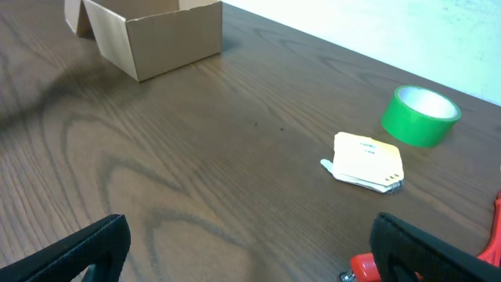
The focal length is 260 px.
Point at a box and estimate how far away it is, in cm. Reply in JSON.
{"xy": [155, 34], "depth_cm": 39.6}
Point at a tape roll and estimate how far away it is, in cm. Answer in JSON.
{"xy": [421, 114], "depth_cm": 33.5}
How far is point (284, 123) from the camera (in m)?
0.377
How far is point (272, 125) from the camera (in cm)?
37.0
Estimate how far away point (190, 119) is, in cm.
36.4
